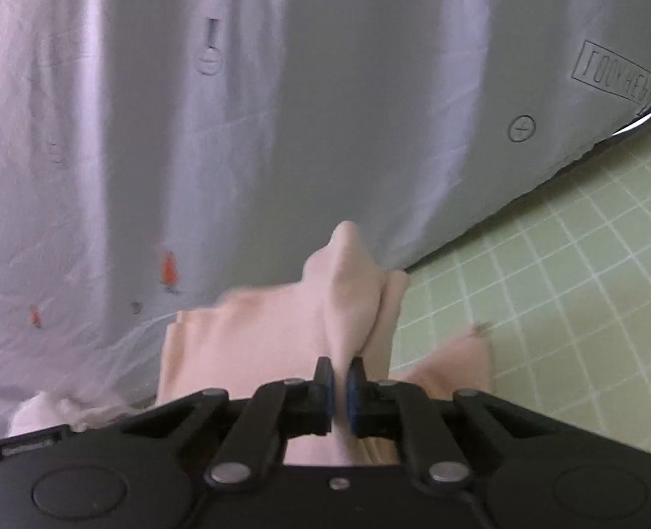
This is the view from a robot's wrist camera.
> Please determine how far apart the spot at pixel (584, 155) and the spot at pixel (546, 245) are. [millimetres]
Measured in 3D, the distance from the spot at pixel (584, 155) to the spot at pixel (546, 245) is 133 millimetres.
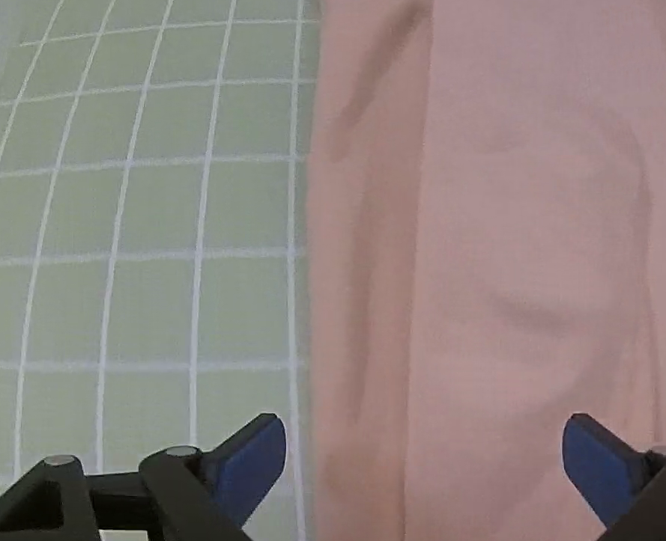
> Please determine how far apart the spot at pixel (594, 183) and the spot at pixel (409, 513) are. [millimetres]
Measured in 3D, the distance from the spot at pixel (594, 183) to the spot at pixel (409, 513) is 160 millimetres.
